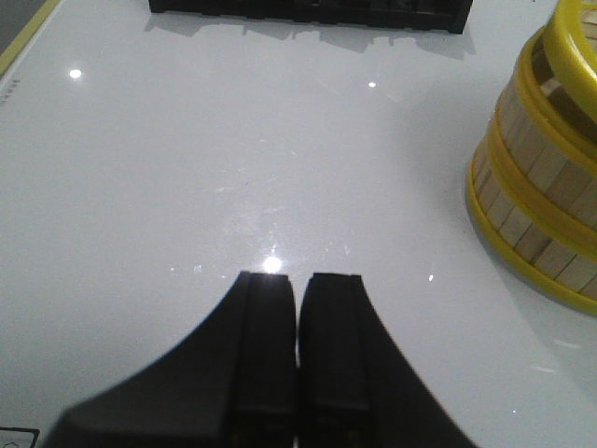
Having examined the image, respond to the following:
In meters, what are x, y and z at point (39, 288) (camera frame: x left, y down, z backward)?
(0.195, 0.064, -0.346)

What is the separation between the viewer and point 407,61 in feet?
1.80

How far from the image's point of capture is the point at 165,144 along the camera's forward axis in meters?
0.45

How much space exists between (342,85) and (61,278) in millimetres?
341

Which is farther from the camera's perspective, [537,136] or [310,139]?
[310,139]

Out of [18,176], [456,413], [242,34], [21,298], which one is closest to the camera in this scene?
[456,413]

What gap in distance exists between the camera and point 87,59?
529 mm

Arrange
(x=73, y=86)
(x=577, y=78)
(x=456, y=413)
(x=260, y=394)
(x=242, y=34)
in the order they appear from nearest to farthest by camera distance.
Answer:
(x=260, y=394) < (x=577, y=78) < (x=456, y=413) < (x=73, y=86) < (x=242, y=34)

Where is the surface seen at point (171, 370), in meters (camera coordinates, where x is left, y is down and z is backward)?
(0.020, 0.026, -0.072)

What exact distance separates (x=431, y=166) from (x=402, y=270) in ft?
0.41

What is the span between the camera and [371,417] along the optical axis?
0.227 feet

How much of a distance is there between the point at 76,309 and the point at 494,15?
23.93 inches

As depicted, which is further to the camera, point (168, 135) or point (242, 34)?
point (242, 34)

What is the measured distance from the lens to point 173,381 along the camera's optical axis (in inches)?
2.71

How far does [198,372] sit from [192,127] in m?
0.41

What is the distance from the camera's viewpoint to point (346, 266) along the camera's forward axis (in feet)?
1.21

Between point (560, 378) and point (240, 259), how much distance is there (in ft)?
0.80

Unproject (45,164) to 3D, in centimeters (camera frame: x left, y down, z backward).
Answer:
(23.4, -3.5, -42.5)

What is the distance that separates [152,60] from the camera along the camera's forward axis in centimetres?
53.3

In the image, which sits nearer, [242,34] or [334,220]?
[334,220]

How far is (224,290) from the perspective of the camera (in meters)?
0.35

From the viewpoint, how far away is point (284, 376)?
75 millimetres

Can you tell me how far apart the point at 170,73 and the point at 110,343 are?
314 mm
